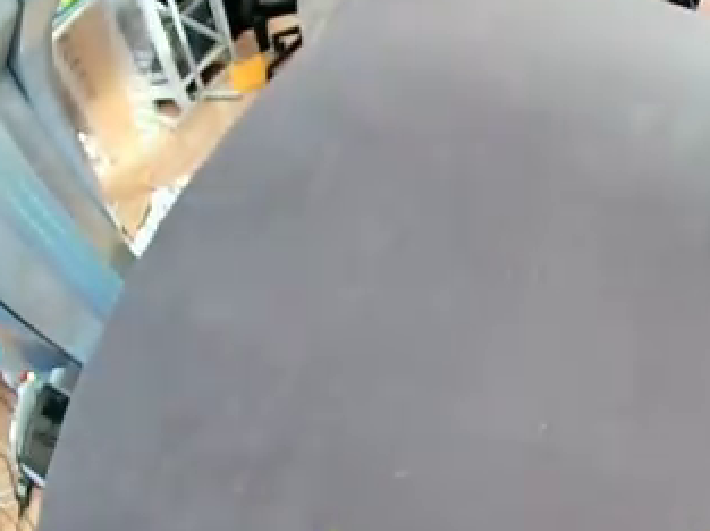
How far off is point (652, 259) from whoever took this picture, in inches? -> I'd estimate 14.3 inches.
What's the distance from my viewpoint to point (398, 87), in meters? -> 0.558 meters.
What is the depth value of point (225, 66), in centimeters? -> 221.1 centimeters, roughly.
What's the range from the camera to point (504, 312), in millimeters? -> Maybe 363 millimeters.
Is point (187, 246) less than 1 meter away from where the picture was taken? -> Yes
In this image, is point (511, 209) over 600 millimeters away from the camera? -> No
